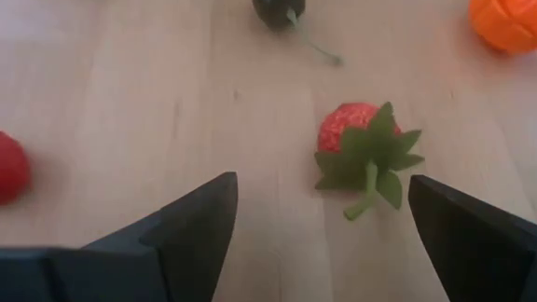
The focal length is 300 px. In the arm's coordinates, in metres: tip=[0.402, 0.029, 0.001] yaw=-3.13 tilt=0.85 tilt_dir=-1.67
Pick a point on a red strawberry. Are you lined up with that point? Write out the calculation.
Red strawberry: at (359, 135)
Spot straight below the gripper: (320, 199)
Gap right in the picture: about 0.007 m
Gap up in the picture: about 0.012 m
Picture right, in the arm's axes = (cos(yaw), sin(yaw)) = (cos(-3.13), sin(-3.13)) = (-1.000, -0.012)
Picture up, in the arm's axes = (-sin(yaw), cos(yaw)) = (0.012, -1.000)
Move = gap right * picture right + gap up * picture up = 0.007 * (-1.000, -0.012) + 0.012 * (0.012, -1.000) = (-0.007, -0.012) m
Goal = tip + move = (0.402, 0.029) + (-0.007, -0.012) = (0.395, 0.017) m
Distance to move = sqrt((-0.007)^2 + (-0.012)^2) = 0.014 m
Lined up (within 0.02 m)? 0.014 < 0.02, so yes
